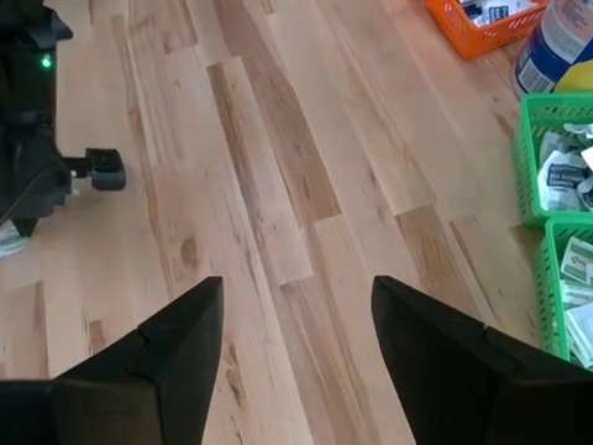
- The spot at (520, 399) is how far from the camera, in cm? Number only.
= 5.6
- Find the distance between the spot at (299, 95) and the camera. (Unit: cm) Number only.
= 44.3
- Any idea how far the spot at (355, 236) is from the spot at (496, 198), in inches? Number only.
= 5.3
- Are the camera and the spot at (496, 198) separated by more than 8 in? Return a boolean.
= True
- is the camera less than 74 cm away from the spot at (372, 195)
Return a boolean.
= True
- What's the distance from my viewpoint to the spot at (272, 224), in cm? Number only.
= 39.2
